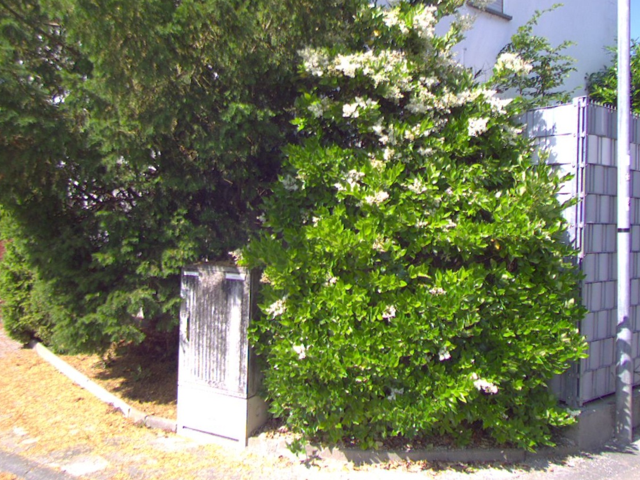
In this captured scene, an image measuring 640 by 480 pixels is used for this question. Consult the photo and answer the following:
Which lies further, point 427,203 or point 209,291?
point 209,291

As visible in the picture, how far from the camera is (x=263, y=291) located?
3.95m

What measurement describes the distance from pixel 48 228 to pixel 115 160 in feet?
5.02

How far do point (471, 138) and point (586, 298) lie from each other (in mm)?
1313

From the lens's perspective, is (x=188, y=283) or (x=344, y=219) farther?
(x=188, y=283)

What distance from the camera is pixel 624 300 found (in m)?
4.26

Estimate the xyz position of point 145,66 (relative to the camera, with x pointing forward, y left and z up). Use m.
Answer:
(3.13, 0.97, 0.93)

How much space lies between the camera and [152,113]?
13.3ft

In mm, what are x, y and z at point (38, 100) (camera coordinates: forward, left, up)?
(3712, 1877, 897)

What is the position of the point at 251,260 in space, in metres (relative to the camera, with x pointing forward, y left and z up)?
(3.85, 0.47, -0.13)

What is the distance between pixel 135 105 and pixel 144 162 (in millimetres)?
366

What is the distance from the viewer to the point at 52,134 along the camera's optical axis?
3.73 meters

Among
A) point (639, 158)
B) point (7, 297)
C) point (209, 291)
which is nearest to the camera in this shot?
point (209, 291)

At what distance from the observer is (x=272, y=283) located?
3.72 meters

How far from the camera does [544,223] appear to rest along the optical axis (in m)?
3.73

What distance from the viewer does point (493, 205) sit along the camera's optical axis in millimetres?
3807

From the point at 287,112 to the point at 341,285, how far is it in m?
1.31

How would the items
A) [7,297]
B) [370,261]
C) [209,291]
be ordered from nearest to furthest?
1. [370,261]
2. [209,291]
3. [7,297]

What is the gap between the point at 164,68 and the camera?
3214 millimetres

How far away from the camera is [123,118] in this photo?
12.5ft

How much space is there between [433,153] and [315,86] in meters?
0.90

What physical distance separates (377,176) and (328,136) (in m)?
0.67

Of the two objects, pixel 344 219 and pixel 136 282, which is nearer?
pixel 344 219
